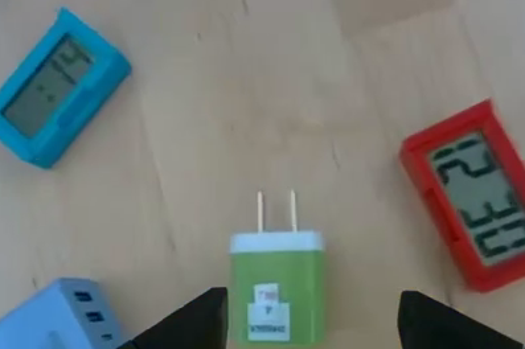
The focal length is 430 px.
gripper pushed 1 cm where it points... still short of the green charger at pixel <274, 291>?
Yes.
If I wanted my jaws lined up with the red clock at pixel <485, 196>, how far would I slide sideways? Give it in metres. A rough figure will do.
Right: 0.07 m.
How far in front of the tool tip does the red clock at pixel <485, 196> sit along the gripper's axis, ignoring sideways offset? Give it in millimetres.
~53 mm.
